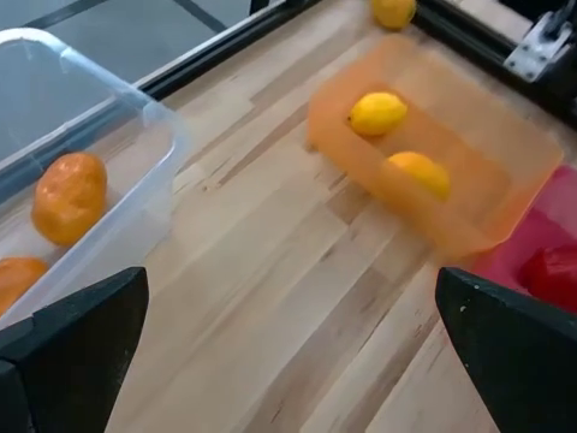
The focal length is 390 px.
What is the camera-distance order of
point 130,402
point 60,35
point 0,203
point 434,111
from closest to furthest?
point 130,402, point 0,203, point 434,111, point 60,35

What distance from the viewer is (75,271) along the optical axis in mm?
228

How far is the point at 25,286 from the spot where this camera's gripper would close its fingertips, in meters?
0.287

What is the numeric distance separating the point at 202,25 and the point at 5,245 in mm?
1723

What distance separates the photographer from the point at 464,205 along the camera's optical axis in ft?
1.610

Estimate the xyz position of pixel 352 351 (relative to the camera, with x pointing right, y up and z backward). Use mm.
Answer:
(62, -131, -381)

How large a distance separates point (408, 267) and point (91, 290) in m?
0.393

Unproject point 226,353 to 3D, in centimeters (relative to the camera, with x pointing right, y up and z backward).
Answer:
(-5.8, -12.7, -35.7)

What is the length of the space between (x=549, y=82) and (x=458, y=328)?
623 millimetres

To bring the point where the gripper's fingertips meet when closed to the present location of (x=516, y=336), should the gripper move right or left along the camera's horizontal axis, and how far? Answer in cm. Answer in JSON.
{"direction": "right", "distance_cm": 4.4}

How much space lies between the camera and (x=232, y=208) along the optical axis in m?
0.426

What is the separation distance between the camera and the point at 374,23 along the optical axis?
2.065 feet

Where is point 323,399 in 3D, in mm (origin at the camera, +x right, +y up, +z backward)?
(32, -167, -356)

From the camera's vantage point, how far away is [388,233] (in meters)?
0.451

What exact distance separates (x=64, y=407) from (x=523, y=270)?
461 mm

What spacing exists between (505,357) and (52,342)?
89 mm

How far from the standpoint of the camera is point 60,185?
33.9cm

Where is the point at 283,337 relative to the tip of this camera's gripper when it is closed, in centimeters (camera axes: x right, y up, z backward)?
(-0.8, -9.6, -26.4)

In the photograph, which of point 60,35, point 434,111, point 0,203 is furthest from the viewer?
point 60,35

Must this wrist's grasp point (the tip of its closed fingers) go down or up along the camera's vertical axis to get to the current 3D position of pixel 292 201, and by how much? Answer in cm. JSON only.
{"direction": "up", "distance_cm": 3.7}

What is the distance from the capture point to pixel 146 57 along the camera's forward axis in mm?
1647

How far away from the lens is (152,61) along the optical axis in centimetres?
164.0

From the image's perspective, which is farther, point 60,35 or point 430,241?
point 60,35

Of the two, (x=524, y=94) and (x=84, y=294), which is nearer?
(x=84, y=294)

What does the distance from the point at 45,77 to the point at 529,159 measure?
540 millimetres

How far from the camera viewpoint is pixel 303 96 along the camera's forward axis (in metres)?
0.525
